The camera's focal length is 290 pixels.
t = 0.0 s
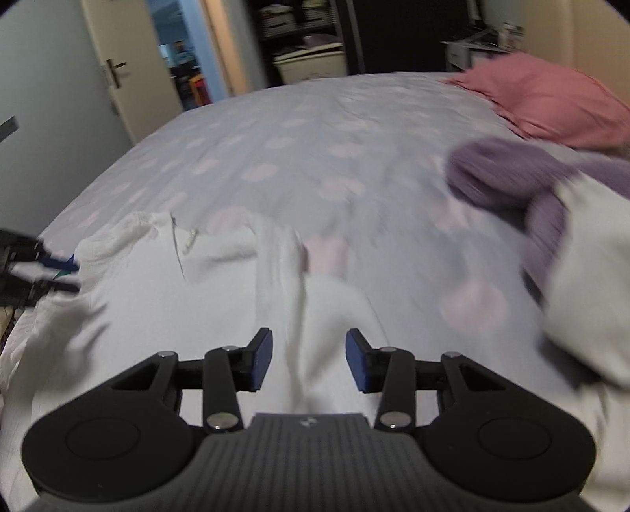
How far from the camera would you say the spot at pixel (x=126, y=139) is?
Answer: 1735 mm
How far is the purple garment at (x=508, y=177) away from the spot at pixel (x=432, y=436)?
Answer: 268 mm
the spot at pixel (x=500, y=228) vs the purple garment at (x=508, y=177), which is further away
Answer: The spot at pixel (x=500, y=228)
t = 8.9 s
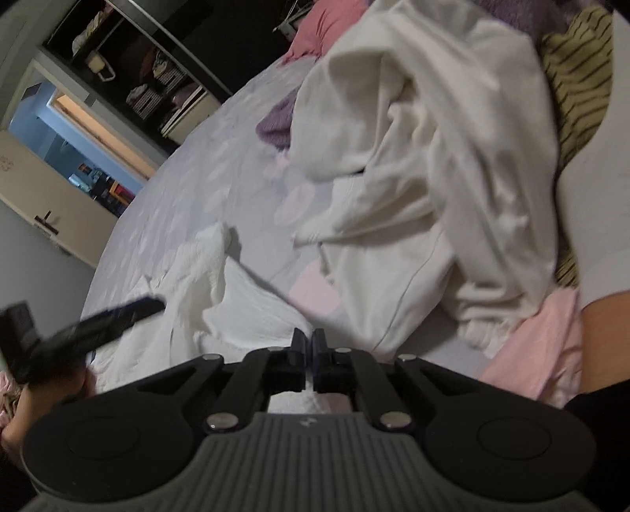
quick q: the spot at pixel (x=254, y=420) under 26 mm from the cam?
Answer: No
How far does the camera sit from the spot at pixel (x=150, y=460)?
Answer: 41 mm
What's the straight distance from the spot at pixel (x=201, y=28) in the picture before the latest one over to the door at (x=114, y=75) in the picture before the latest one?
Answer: 1682 mm
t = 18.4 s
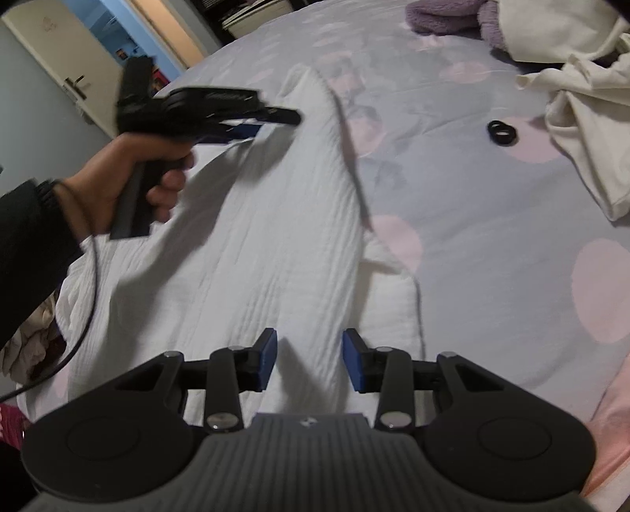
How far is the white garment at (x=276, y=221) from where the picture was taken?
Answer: 189 mm
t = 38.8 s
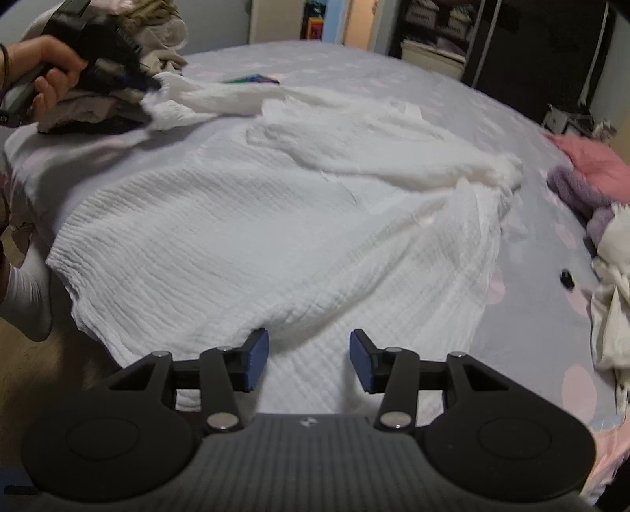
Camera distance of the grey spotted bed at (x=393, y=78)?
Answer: 669 mm
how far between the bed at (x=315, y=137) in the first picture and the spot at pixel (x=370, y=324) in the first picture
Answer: 438 mm
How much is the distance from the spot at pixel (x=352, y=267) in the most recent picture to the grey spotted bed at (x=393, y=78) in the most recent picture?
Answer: 722 mm
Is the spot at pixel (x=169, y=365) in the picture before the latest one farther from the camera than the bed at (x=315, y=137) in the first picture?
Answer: No
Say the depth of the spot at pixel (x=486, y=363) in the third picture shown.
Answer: 114 mm
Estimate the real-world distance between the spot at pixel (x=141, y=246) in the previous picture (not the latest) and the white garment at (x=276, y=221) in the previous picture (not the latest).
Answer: 211 mm
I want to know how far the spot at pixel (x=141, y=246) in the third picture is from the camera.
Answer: 304 mm
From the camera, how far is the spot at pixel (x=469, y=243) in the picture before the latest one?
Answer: 147 mm
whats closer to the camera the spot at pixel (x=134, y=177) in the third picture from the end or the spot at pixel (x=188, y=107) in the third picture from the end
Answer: The spot at pixel (x=188, y=107) in the third picture from the end
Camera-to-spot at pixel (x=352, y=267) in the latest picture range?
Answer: 194 mm
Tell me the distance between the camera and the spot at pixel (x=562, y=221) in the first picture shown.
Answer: 163 mm
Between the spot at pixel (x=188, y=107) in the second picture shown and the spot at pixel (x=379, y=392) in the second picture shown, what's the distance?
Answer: 2594 mm
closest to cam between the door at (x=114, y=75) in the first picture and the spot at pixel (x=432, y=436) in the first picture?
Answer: The spot at pixel (x=432, y=436) in the first picture
